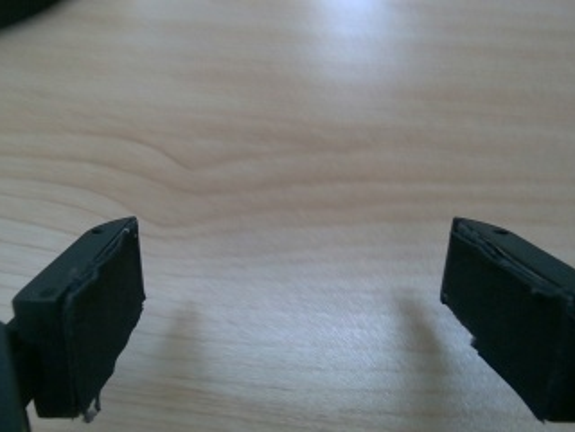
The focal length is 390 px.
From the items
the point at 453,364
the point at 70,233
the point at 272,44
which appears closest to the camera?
the point at 453,364

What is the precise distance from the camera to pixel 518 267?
75 millimetres

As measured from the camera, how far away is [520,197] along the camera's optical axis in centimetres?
13.5

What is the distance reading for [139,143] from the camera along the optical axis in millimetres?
150

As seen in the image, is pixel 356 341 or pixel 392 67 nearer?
pixel 356 341

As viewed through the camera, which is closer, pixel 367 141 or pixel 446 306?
pixel 446 306

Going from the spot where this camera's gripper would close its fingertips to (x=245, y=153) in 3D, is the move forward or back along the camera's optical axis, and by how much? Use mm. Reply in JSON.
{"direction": "forward", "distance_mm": 34}

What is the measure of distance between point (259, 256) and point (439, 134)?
0.269ft

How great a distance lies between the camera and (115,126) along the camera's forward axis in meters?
0.155

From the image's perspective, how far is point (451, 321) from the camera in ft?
0.378

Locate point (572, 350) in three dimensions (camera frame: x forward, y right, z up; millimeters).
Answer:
(66, 45, -21)

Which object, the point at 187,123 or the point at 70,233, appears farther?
the point at 187,123

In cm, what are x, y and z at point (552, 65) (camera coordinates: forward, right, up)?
(16.7, 10.7, 6.1)

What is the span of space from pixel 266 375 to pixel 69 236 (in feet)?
0.270

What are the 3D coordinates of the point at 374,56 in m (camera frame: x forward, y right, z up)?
(0.172, 0.037, 0.069)

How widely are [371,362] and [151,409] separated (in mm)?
61

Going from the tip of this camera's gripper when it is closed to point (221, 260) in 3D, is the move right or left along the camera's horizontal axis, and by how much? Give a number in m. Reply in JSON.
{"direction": "left", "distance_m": 0.022}

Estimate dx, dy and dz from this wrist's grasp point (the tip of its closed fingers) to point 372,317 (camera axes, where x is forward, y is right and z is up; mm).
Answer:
(3, 24, -23)

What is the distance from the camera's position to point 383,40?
177mm

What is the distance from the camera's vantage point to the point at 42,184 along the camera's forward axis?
141mm

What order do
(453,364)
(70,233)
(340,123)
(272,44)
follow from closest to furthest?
1. (453,364)
2. (70,233)
3. (340,123)
4. (272,44)

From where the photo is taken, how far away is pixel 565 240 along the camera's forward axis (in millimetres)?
128

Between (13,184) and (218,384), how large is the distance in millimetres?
110

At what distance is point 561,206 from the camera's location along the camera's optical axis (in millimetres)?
134

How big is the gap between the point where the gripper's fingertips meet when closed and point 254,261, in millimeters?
18

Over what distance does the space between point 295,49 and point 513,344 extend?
0.146m

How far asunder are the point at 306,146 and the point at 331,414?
0.090 m
